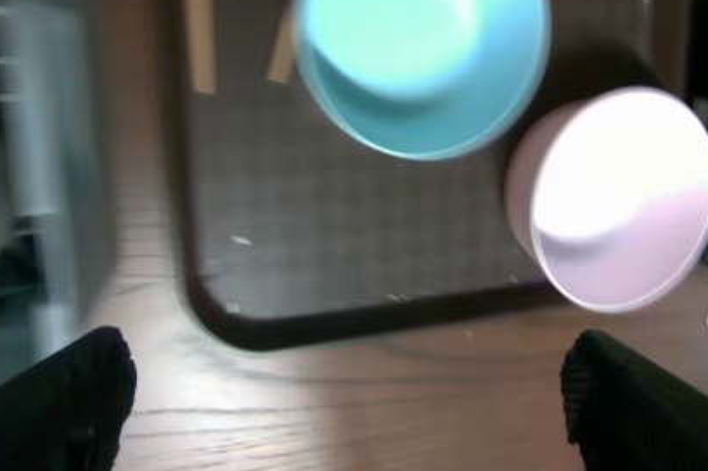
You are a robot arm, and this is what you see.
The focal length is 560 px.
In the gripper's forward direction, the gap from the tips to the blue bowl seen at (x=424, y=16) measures 22.6 centimetres.
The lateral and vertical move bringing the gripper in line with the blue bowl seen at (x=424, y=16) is 4.3 centimetres right and 1.2 centimetres up.
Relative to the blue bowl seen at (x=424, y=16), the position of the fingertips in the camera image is lower.
